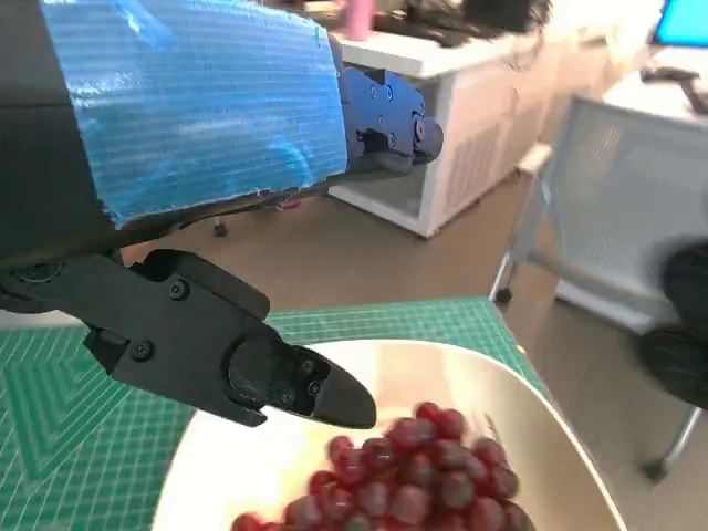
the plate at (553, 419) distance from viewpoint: 27.0 cm
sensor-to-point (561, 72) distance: 212.2 cm
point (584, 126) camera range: 82.4 cm
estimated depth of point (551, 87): 210.3 cm
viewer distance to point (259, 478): 27.1 cm
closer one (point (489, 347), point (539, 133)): point (489, 347)
